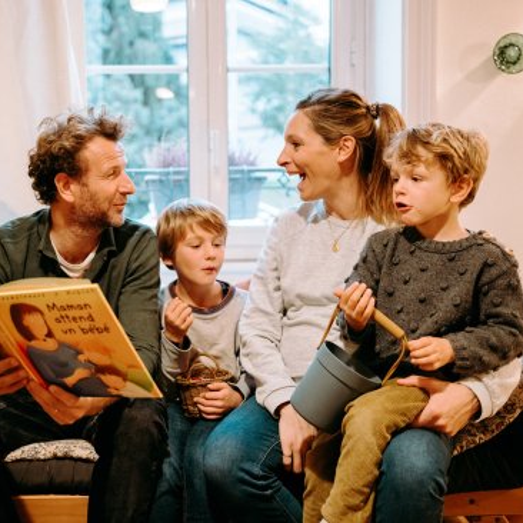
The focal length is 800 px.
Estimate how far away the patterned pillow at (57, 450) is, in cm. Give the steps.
Opposite edges: (6, 456), (97, 455)
Physical size ≈ 21.1 cm
Size in pixels = √((97 − 6)² + (456 − 455)²) = 91 px
Distance = focal length × physical size ÷ size in pixels = 800 × 21.1 ÷ 91 = 185.5 cm
